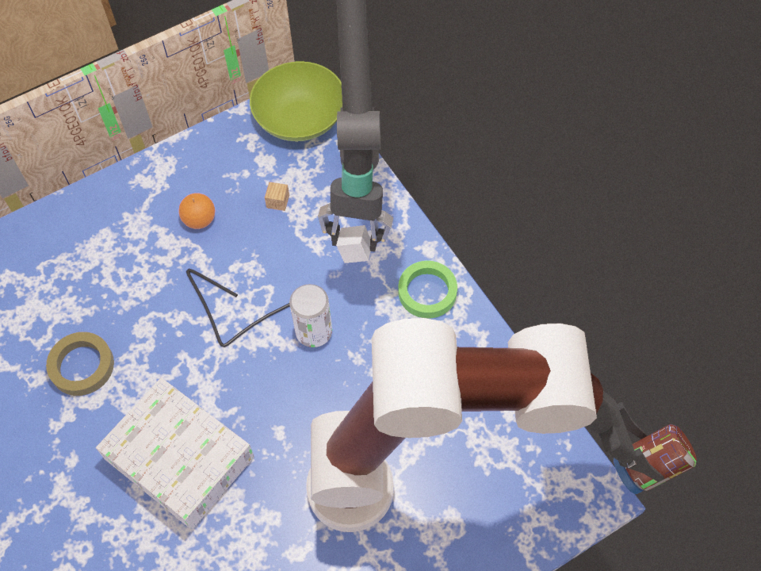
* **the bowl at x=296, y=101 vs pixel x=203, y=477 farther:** bowl at x=296, y=101
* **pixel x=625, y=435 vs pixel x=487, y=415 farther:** pixel x=487, y=415
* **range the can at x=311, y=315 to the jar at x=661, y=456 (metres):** 0.6
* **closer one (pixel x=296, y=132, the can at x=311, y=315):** can at x=311, y=315
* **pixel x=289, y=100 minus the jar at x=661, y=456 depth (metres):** 0.5
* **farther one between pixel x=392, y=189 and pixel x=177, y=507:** pixel x=392, y=189
